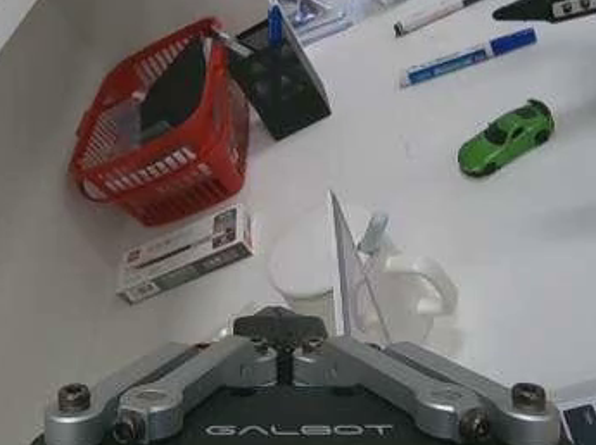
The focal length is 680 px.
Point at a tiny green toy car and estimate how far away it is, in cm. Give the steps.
Location: (526, 126)
Opposite edges: (460, 165), (550, 113)
Span in pixels = √((550 − 460)² + (165 − 113)²) = 104 px
True span ≈ 8.4 cm
Distance from the camera = focal length × true span / span in pixels = 680 × 8.4 / 104 = 54.9 cm
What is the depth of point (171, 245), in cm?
69.9
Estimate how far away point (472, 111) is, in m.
0.646
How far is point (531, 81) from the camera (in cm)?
63.0
